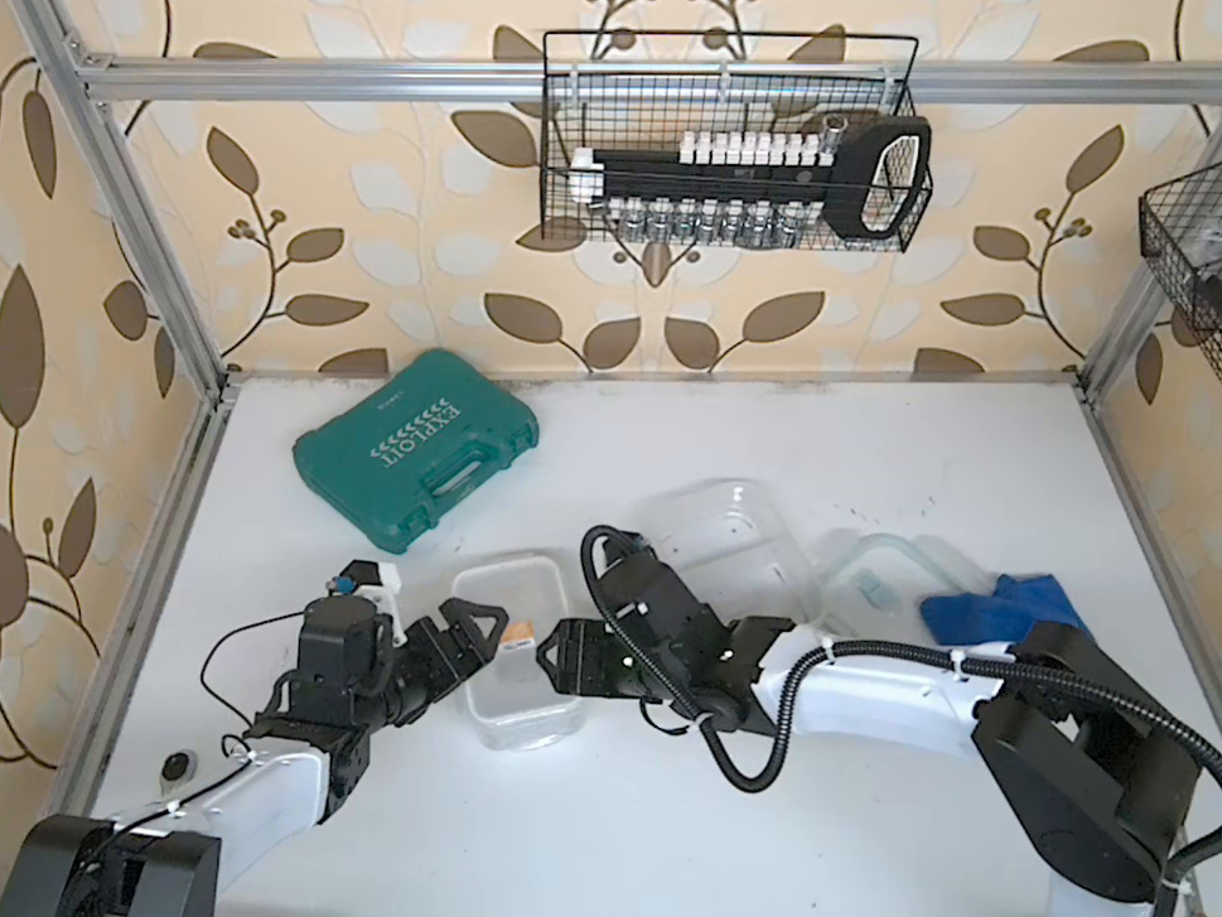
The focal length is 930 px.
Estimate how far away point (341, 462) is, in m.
1.083
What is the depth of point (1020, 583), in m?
0.991
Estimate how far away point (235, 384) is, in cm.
125.2
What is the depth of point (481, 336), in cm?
121.6
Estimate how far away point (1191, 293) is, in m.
0.808
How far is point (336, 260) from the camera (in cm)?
112.6
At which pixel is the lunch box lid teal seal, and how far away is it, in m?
(882, 579), 1.027 m
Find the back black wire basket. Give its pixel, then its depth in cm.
(745, 141), 82.7 cm
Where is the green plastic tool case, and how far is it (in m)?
(397, 466), 1.076 m
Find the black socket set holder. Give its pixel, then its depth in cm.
(720, 184), 86.4 cm
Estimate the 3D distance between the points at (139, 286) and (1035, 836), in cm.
108.0
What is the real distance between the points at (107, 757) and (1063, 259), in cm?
119.1
